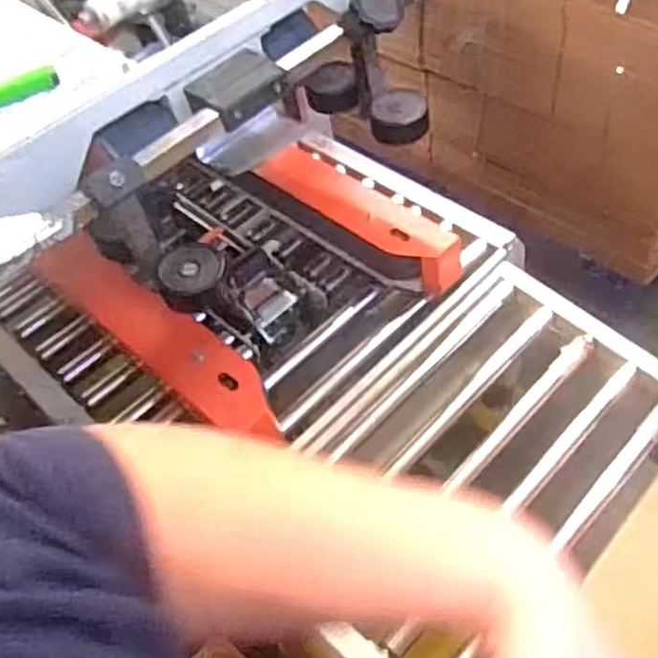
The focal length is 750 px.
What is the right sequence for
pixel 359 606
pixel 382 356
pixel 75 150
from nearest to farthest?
pixel 359 606 < pixel 75 150 < pixel 382 356

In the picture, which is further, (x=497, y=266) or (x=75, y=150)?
(x=497, y=266)

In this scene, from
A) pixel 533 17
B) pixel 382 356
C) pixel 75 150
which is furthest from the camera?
pixel 533 17

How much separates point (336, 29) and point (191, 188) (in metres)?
0.60

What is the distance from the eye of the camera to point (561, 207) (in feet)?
5.12

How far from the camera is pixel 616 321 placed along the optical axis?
1.59 m

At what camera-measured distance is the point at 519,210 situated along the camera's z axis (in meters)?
1.64

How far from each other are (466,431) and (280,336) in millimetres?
473

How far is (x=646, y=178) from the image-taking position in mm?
1339

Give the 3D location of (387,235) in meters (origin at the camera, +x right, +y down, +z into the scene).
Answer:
(0.090, -0.136, 1.111)

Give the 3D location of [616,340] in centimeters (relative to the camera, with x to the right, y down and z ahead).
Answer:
(42.7, 1.9, 107.6)

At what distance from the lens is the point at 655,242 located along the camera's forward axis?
1438 mm

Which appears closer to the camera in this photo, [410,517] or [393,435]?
[410,517]

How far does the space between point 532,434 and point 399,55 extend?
0.90 m

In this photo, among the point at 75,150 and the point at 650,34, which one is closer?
the point at 75,150

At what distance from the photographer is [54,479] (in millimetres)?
263

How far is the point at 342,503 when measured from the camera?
0.944 feet

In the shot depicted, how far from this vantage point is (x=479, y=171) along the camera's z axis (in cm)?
165.5

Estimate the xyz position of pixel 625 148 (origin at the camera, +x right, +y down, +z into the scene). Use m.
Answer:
(0.539, -0.326, 1.326)

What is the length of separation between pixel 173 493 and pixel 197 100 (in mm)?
650

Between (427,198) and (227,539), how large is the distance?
1.06 m

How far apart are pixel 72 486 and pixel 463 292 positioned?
0.92 m

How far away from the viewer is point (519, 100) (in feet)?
4.80
